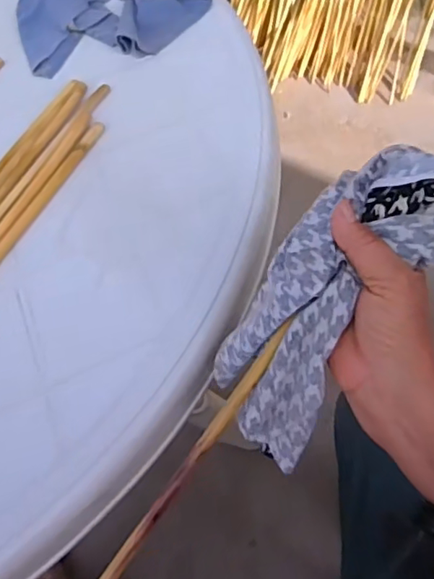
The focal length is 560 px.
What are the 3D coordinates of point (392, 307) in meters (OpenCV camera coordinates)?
(0.100, 0.009, 0.321)

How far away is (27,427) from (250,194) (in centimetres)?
25.1

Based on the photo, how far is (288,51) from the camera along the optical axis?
135.2 cm

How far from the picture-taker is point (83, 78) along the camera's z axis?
0.565 m

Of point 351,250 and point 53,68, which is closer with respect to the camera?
point 351,250

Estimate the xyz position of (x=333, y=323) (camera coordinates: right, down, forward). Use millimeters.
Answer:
(70, 19, 339)

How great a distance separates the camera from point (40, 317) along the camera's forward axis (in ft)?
1.486

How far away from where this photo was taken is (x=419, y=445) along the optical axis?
331 mm

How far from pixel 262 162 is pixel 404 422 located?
26.4 cm

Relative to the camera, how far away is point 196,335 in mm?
434

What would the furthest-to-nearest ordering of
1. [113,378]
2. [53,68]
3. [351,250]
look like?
[53,68], [113,378], [351,250]

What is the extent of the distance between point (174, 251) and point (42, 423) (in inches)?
6.34

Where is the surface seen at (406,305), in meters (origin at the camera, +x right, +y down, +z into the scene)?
(0.109, 0.008, 0.321)

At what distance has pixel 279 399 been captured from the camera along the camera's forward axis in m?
0.374

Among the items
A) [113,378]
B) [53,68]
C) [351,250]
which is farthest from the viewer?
[53,68]

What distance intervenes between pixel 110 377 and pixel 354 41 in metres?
1.165

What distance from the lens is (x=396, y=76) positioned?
4.243 feet

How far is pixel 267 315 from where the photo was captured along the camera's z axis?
1.191 ft

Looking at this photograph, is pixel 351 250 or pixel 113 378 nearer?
pixel 351 250

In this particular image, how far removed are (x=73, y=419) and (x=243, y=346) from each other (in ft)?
0.437

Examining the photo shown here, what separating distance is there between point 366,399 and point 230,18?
44.0cm

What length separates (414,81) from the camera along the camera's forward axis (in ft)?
4.216
